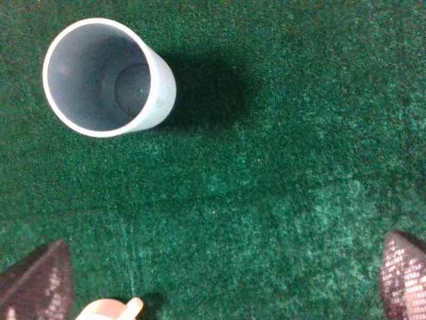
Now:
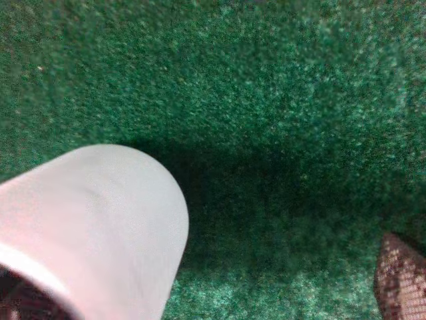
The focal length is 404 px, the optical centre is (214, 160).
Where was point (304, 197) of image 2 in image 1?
[235, 79]
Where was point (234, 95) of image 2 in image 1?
[196, 27]
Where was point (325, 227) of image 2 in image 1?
[247, 95]
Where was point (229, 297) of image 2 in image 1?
[199, 141]
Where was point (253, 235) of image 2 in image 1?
[210, 103]
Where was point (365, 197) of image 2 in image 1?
[264, 77]
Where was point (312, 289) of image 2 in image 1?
[243, 131]
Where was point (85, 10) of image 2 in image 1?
out of view
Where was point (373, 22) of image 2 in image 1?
out of view
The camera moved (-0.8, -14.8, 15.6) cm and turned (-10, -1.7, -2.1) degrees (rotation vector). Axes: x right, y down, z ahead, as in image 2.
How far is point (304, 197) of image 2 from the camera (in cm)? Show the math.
Match in image 1: (235, 79)
Lens distortion: small
With the camera's turn undone = (235, 79) rotated by (10, 1.7, 2.1) degrees = (253, 3)
Disparity in y = 3 - 197 = -194 px
Pixels from centre = 3 - 160 = -157 px
Depth = (focal length * move down - pixels from centre * move ahead) / disparity = (404 * (-14.8) - (-157) * 15.6) / (-194) = (-5979.2 - (-2449.2)) / (-194) = -3530 / (-194) = 18.2 cm
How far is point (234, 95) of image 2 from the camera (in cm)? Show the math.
Match in image 1: (196, 27)
Lens distortion: small
With the camera's turn undone = (196, 27) rotated by (10, 1.7, 2.1) degrees = (214, -57)
Disparity in y = -57 - 95 = -152 px
Pixels from centre = -57 - 160 = -217 px
Depth = (focal length * move down - pixels from centre * move ahead) / disparity = (404 * (-14.8) - (-217) * 15.6) / (-152) = (-5979.2 - (-3385.2)) / (-152) = -2594 / (-152) = 17.1 cm
